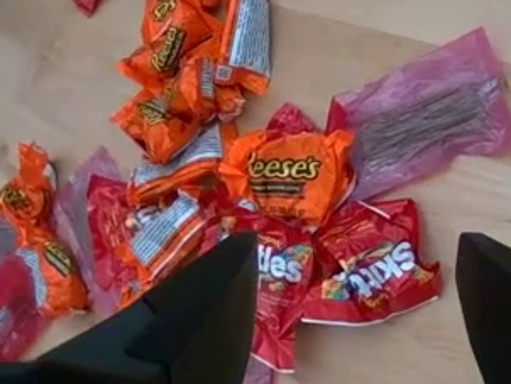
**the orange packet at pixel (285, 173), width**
4.3 cm

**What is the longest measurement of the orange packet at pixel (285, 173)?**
7.0 cm

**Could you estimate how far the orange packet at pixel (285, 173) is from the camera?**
28.1 cm

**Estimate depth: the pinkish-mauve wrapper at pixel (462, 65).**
27.4 cm

